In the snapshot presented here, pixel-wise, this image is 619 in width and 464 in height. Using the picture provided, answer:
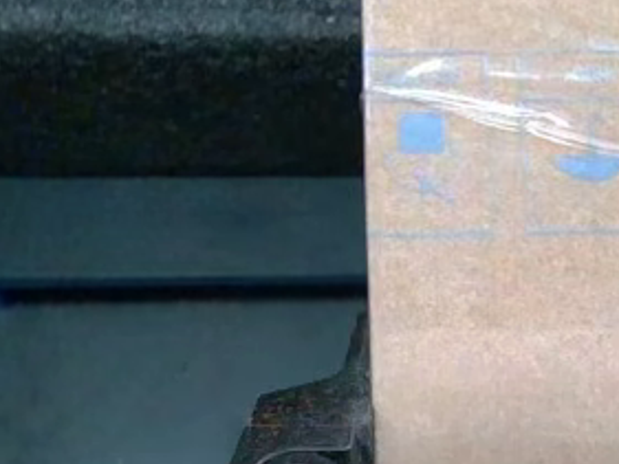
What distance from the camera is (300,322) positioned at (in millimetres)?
330

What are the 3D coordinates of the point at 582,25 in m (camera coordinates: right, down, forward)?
(0.042, -0.032, 0.148)

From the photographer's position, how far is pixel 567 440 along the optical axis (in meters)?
0.124

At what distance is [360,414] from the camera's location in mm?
127

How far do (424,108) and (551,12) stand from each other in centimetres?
2.6

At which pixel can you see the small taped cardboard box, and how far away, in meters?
[543,399], 0.126 meters

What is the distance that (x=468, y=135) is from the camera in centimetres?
14.3

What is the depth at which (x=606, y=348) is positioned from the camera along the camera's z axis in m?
0.128

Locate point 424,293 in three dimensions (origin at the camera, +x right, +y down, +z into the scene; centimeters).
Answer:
(1.6, 0.9, 13.4)

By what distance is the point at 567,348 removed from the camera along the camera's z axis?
5.06 inches

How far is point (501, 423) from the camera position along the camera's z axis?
125 millimetres

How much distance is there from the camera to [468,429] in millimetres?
126
